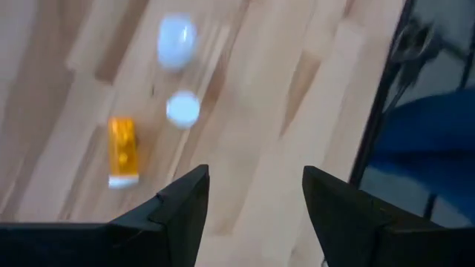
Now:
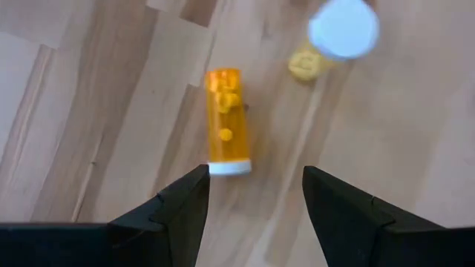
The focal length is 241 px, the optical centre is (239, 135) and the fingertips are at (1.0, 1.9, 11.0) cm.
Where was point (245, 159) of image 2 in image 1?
[135, 174]
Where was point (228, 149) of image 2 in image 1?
[123, 168]
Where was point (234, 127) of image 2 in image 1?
[128, 154]
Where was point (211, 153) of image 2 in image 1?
[112, 171]
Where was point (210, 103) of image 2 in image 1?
[112, 138]
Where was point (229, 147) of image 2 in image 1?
[124, 167]
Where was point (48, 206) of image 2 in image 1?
out of view
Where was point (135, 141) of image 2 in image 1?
[53, 163]
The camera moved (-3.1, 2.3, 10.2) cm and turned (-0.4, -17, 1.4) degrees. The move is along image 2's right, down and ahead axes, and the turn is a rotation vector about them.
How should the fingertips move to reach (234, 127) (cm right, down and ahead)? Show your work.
Match in image 1: (128, 154)
Lens distortion: small, but the parallax is too slight for a reliable depth
Estimated depth ≈ 14.1 cm
Right of the camera = (x - centre x) · depth / focal length = (234 - 239) · 14.1 / 241 = -0.3 cm
Down from the camera = (y - centre y) · depth / focal length = (127 - 135) · 14.1 / 241 = -0.5 cm
Offset = (right, down, depth) - fingertips = (-0.3, -0.5, 14.1) - (1.0, 1.9, 11.0) = (-1.3, -2.4, 3.1) cm
Would closing now pinch that exact spot? no
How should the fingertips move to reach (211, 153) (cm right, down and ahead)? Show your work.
Match in image 1: (112, 171)
Lens distortion: small, but the parallax is too slight for a reliable depth
Estimated depth ≈ 14.4 cm
Right of the camera = (x - centre x) · depth / focal length = (211 - 239) · 14.4 / 241 = -1.7 cm
Down from the camera = (y - centre y) · depth / focal length = (153 - 135) · 14.4 / 241 = 1.1 cm
Offset = (right, down, depth) - fingertips = (-1.7, 1.1, 14.4) - (1.0, 1.9, 11.0) = (-2.7, -0.8, 3.4) cm
Would closing now pinch that exact spot? no
